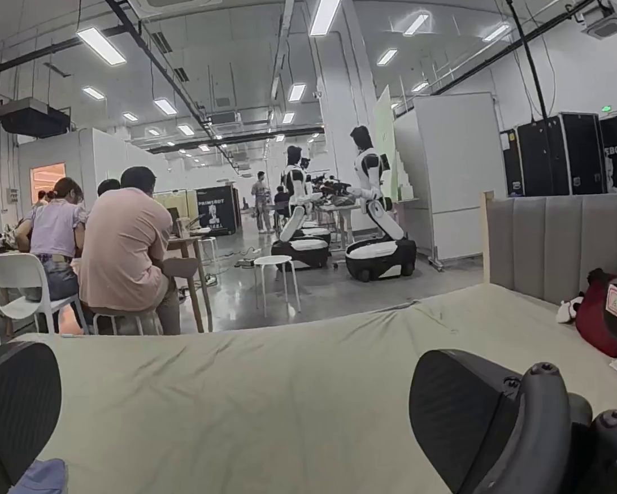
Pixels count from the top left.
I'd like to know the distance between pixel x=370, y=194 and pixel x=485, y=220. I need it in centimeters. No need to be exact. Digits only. 183
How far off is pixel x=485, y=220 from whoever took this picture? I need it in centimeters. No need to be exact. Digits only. 123
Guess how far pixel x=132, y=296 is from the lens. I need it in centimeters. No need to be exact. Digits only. 131
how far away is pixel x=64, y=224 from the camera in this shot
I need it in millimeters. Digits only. 1408
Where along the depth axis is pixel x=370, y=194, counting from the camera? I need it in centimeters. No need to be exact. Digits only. 301
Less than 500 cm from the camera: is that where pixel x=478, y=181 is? yes
